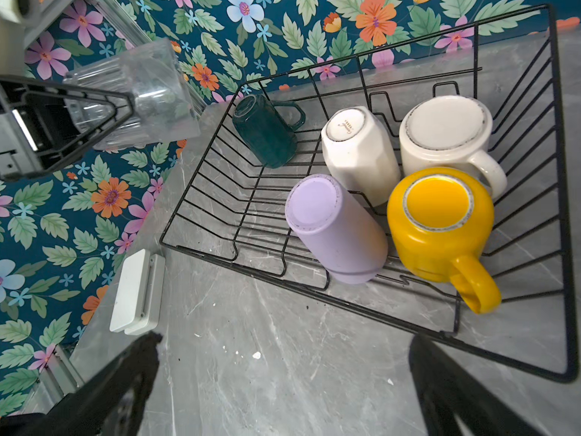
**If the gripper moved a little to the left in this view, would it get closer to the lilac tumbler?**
no

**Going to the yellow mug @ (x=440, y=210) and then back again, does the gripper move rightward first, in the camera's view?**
yes

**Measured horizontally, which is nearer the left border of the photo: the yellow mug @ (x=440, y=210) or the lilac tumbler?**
the lilac tumbler

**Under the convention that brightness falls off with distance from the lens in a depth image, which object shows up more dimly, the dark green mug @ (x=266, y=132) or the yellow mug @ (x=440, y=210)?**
the dark green mug

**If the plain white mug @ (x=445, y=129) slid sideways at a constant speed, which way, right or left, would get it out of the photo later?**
left

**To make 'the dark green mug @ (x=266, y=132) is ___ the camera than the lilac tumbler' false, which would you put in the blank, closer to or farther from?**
closer to

